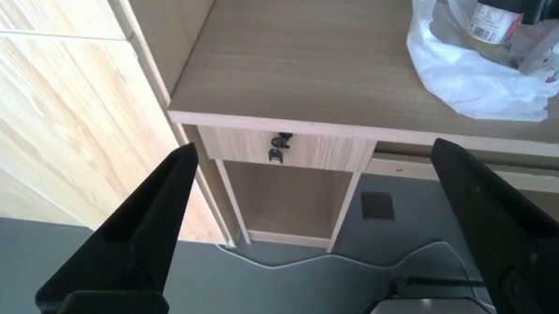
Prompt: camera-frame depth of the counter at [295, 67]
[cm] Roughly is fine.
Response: About 50 cm.

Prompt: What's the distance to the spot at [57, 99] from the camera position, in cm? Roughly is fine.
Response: I'd estimate 48 cm.

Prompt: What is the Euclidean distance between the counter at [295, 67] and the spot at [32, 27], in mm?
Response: About 343 mm.

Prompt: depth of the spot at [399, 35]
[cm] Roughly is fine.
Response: Close to 55 cm.

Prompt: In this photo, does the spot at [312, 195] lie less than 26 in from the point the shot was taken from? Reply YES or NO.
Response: NO

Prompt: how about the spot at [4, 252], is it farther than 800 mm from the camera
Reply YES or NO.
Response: YES

